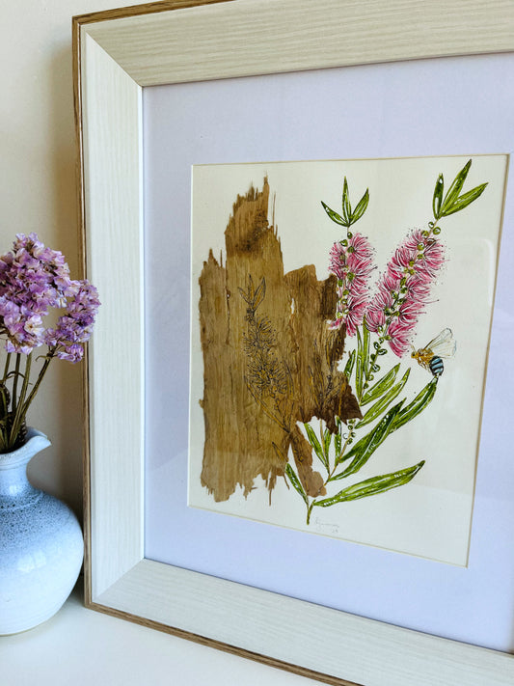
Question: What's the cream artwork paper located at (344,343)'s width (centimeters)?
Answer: 18.4 cm

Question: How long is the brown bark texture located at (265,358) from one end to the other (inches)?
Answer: 7.9 in

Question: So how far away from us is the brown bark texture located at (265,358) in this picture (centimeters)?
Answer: 48.8 cm

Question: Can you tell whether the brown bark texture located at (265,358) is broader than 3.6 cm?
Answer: yep

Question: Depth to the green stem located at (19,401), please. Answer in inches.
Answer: 19.7 in

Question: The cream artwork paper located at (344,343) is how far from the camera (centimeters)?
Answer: 46.6 cm

